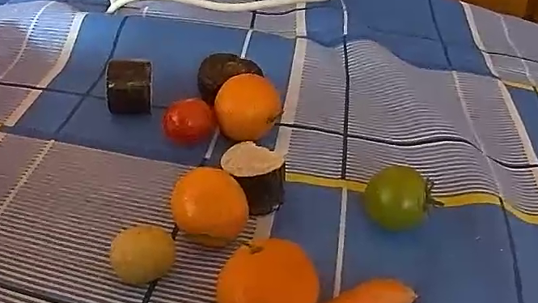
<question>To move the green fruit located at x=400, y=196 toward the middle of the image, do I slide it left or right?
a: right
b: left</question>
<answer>b</answer>
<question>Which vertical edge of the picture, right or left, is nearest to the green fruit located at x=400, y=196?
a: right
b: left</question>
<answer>a</answer>
